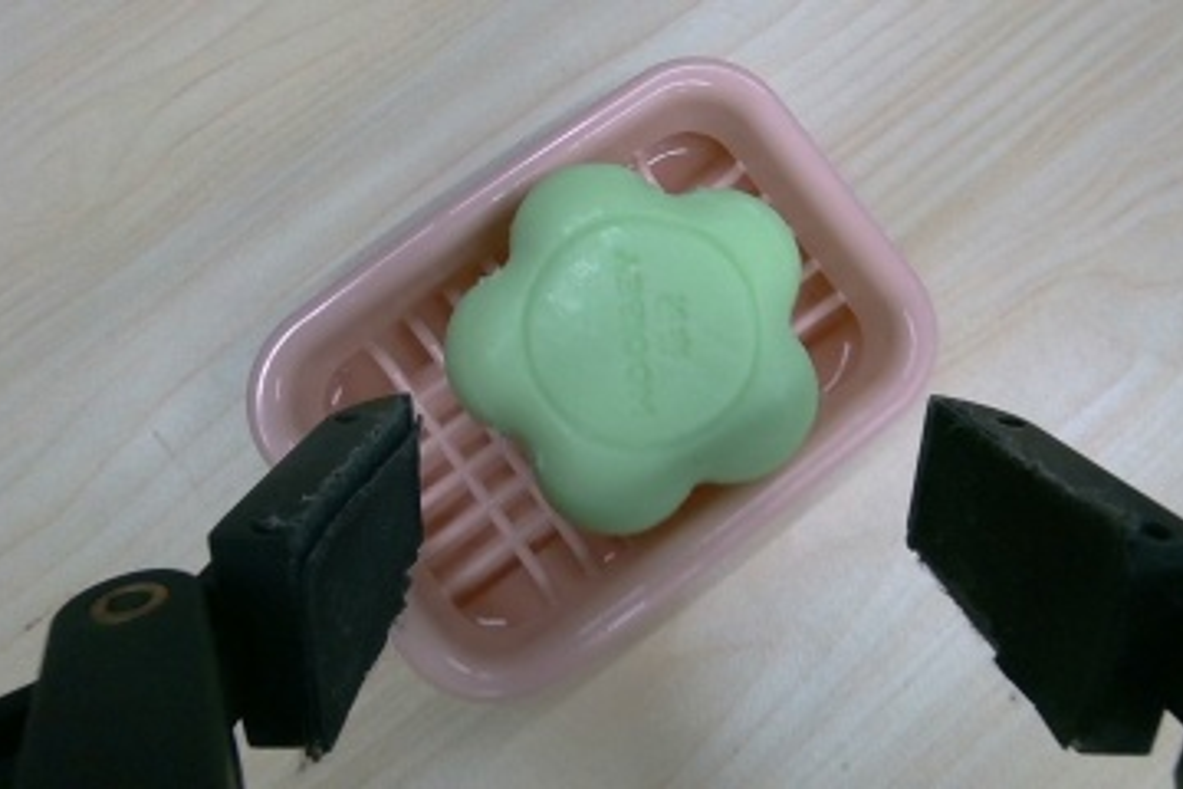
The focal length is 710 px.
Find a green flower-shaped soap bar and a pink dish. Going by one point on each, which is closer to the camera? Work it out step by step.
Green flower-shaped soap bar: at (626, 356), depth ≈ 11.6 cm
Pink dish: at (540, 593), depth ≈ 14.3 cm
Comparison: 11.6 < 14.3
Closer to the camera: green flower-shaped soap bar
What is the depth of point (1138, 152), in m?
0.18
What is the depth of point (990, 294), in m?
0.17
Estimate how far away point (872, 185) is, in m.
0.17
